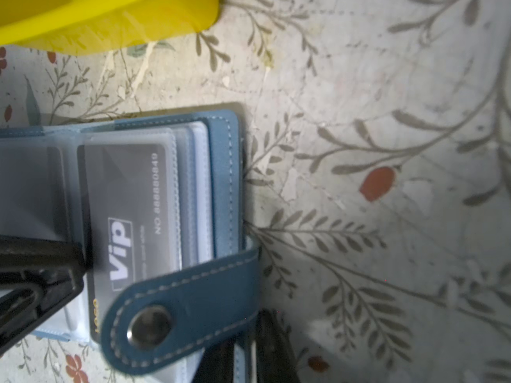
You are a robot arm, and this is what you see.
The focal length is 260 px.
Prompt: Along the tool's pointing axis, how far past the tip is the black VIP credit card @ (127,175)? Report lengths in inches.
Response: 0.9 in.

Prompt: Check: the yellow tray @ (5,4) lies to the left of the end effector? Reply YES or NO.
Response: YES.

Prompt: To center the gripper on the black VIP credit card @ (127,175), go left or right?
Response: Left, no doubt.

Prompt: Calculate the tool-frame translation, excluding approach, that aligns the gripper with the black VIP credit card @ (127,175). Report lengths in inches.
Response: Go 1.8 in to the left and 1.8 in up.

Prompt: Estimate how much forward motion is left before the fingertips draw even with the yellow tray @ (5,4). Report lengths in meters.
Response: Roughly 0.052 m ahead of the tips.

